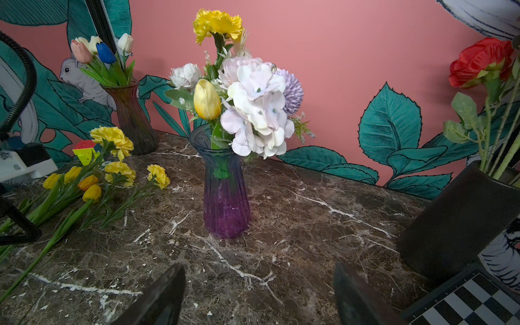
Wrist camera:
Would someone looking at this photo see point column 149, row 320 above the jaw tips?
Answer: No
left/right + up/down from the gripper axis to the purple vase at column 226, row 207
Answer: Left 6.3cm, down 13.6cm
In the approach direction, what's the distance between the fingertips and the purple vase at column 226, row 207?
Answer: 22.0cm
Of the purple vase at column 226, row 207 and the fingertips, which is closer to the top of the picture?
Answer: The purple vase at column 226, row 207
